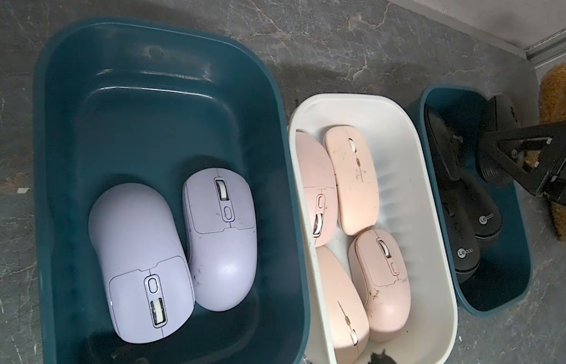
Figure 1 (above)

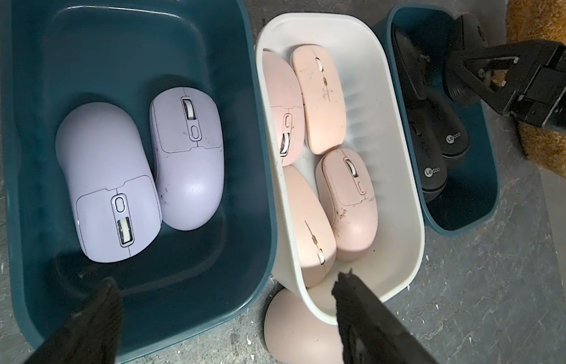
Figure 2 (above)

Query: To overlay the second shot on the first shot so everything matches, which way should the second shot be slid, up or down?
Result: down
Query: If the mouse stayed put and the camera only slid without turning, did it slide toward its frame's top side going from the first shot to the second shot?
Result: no
